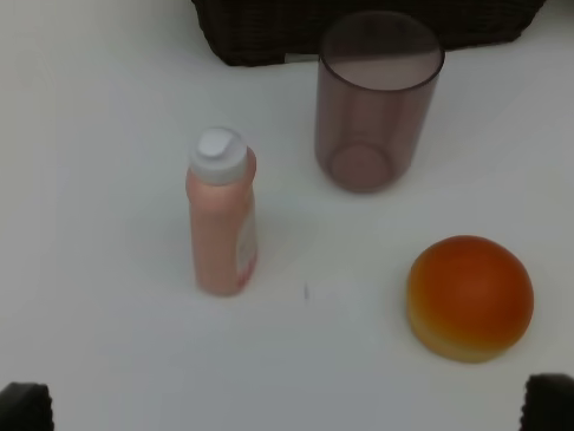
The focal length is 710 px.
What's the camera's distance to the pink bottle at pixel <222, 217>? (in inches) Leave out the unit.
13.7
Is the surface at <532, 67> nearer to the point the photo was taken from than the fruit at pixel <469, 298>? True or false?
False
Check: the surface at <4, 95> nearer than 9 inches to camera? True or false?
False
How far away from the viewer does the surface at <8, 254> sit? (in inches) Leave out the unit.
16.7
What's the camera's distance to the surface at <311, 262>? (in inches) Leave out the unit.
17.0
How far is the surface at <18, 206> from me, looking through this camera? (in inches) Leave out the unit.
17.5
is the surface at <555, 82> more distant from the lens than the surface at <527, 220>
True or false?
True
